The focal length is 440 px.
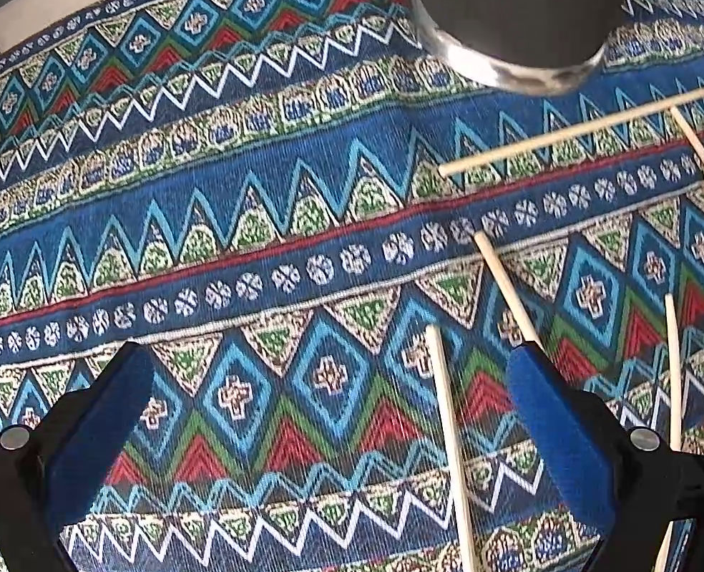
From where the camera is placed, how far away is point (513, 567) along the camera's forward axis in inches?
5.41

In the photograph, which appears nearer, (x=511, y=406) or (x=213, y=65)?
(x=511, y=406)

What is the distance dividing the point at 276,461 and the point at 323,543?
3.8cm

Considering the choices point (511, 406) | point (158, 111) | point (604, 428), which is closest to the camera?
point (604, 428)

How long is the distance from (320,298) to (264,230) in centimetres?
3.8

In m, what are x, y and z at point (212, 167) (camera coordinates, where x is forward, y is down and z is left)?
(0.187, -0.053, 0.063)

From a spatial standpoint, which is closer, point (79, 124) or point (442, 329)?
point (442, 329)

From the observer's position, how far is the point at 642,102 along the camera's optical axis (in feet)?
0.598

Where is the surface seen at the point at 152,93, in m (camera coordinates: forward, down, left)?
(0.202, -0.101, 0.108)

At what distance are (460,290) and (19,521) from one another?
0.505 ft

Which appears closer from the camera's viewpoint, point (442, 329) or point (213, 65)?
point (442, 329)

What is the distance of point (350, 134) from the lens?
185mm

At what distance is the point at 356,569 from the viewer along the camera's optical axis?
5.61 inches

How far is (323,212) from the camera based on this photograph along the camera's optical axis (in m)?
0.179

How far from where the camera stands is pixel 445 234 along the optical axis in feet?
0.558

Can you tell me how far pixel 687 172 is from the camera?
0.171 m

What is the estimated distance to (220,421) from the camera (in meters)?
0.160

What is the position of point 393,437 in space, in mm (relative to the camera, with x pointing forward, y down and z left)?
(155, 56, -16)

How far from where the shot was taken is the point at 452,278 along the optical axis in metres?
0.166

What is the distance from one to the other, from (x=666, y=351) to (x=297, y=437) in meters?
0.156

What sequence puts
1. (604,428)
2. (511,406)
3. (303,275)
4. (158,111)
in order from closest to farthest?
(604,428) < (511,406) < (303,275) < (158,111)

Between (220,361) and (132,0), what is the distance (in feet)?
0.791

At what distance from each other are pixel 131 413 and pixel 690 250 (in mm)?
227
